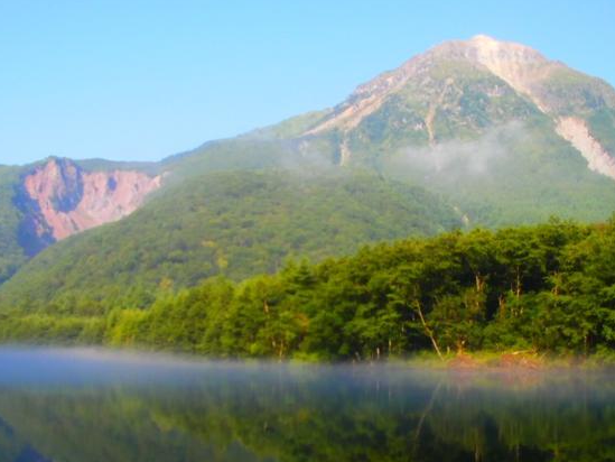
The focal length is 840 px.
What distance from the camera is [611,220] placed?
247 feet

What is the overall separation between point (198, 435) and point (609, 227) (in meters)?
47.3

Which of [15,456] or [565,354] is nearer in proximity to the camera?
[15,456]

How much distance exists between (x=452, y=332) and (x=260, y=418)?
114 feet

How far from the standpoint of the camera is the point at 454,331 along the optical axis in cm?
7346

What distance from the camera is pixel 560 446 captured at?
30.4 meters

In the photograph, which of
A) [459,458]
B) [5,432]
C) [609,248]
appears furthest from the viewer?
[609,248]

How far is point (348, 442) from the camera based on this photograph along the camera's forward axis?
108 feet

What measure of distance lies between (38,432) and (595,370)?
44.1 metres

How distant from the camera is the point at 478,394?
174 feet

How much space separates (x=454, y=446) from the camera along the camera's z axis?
31169 mm

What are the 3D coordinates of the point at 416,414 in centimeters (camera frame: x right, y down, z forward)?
(553, 934, 4238)

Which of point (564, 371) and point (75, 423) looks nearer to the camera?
point (75, 423)

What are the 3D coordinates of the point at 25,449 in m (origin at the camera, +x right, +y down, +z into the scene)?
(-11.17, 8.61, 32.34)

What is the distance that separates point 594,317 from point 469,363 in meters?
11.7

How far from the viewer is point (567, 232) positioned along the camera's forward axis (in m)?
71.3

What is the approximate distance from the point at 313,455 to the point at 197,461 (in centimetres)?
417

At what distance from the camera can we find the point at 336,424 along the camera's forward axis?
1542 inches

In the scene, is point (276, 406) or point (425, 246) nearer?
point (276, 406)

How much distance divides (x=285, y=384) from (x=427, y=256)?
17.6 m

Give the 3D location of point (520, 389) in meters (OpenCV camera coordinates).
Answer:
(14.06, 10.51, 55.35)

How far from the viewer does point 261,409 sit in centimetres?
4673

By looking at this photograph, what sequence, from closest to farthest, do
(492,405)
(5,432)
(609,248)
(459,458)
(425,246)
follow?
(459,458)
(5,432)
(492,405)
(609,248)
(425,246)
